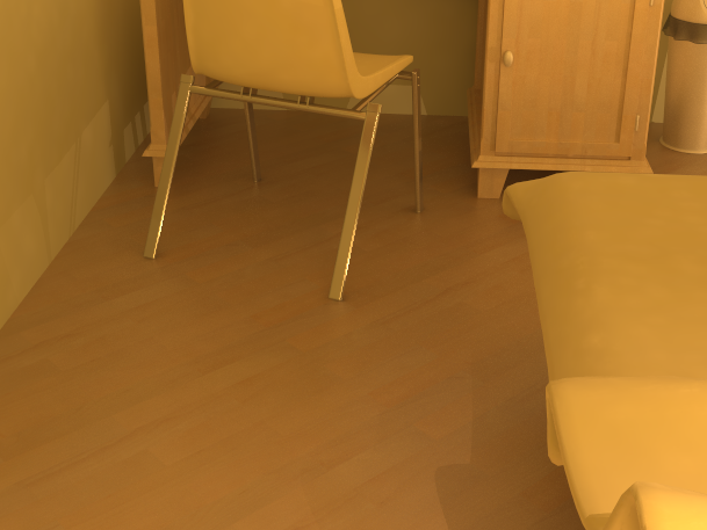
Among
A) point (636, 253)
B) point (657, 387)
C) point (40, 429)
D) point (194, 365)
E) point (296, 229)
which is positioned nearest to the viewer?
point (657, 387)

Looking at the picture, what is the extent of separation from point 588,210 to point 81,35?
4.85 feet

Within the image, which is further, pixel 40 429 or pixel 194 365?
pixel 194 365

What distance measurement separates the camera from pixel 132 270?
2.47 metres

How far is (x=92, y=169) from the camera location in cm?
276

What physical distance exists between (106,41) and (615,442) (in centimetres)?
208

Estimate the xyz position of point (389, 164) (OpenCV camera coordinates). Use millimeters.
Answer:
(108, -302, 3061)

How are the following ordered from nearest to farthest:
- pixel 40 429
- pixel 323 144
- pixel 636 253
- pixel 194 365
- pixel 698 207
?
pixel 636 253, pixel 698 207, pixel 40 429, pixel 194 365, pixel 323 144

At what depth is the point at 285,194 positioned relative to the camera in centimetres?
286

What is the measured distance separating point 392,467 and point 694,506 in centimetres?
91

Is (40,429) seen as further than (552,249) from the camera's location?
Yes

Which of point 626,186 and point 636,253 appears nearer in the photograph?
point 636,253

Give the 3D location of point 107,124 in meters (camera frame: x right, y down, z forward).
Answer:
(-0.68, -0.39, 2.87)

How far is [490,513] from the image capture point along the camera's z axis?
1712 mm

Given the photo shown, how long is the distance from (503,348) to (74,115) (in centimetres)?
124

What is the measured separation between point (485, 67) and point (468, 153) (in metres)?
0.50

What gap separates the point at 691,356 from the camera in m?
1.34

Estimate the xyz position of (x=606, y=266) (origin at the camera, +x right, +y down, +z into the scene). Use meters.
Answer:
(0.39, 0.00, 1.57)

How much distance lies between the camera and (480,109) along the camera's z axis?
3.12 meters

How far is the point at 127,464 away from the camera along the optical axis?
6.02ft

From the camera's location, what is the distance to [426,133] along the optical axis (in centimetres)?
329

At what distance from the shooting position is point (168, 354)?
2.15 m

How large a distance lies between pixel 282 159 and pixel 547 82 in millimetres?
853
